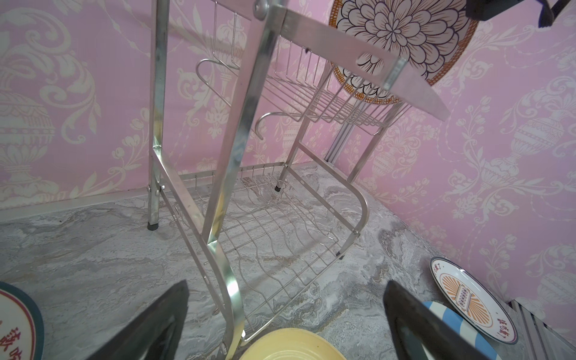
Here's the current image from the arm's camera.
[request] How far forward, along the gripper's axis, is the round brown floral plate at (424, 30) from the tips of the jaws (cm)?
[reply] 28.2cm.
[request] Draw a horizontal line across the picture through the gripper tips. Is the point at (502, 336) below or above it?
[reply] Below.
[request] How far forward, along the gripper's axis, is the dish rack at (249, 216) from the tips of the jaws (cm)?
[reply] 30.5cm.
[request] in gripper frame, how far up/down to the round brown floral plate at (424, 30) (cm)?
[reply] 13.3cm up.
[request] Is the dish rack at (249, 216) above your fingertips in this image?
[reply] Yes.
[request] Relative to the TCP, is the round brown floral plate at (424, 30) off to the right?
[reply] Yes.
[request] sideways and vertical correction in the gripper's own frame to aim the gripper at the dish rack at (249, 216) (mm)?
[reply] 82mm to the left, 191mm down.
